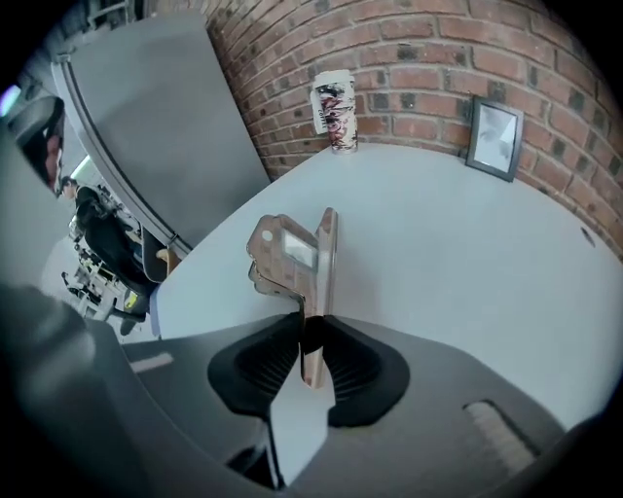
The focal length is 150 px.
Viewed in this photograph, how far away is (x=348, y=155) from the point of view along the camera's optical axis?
0.31 metres

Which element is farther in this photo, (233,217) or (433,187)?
(233,217)

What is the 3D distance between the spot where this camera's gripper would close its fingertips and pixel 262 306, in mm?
50

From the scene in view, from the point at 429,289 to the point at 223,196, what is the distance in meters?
0.68

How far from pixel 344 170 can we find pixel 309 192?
0.09 metres

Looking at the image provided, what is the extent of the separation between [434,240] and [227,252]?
26.1 cm

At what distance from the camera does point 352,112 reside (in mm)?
242

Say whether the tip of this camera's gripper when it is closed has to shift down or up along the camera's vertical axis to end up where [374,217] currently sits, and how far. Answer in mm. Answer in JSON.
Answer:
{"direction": "up", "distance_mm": 85}

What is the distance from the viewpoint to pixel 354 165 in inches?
10.48

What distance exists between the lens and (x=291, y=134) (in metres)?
0.48

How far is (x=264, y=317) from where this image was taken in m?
0.13

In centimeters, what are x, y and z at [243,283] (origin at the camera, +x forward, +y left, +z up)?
(15.6, 7.7, -4.5)

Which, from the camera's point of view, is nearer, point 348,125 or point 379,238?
point 379,238

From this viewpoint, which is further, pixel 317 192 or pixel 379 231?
pixel 317 192

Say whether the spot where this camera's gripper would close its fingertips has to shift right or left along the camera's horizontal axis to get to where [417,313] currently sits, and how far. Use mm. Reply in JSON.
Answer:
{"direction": "right", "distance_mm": 89}

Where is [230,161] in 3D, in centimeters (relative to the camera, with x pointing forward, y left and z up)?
(50.2, 32.5, 33.0)

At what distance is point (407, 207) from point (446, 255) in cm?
7.7

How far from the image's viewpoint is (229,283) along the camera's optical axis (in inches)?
6.37

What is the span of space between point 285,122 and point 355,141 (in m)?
0.32

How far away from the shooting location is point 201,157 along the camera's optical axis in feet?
1.34

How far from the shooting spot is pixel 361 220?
0.558 ft

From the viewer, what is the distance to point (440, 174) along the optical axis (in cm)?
19.0

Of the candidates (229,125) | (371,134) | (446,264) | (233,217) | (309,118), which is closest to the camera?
(446,264)

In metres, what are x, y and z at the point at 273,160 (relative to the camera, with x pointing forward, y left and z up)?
(0.652, 0.188, 0.412)

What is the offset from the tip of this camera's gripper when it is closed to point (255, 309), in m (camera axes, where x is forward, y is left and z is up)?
(0.026, 0.048, -0.012)

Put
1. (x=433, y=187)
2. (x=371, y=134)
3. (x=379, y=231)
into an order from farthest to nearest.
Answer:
(x=371, y=134)
(x=433, y=187)
(x=379, y=231)

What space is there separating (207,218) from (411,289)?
66.4cm
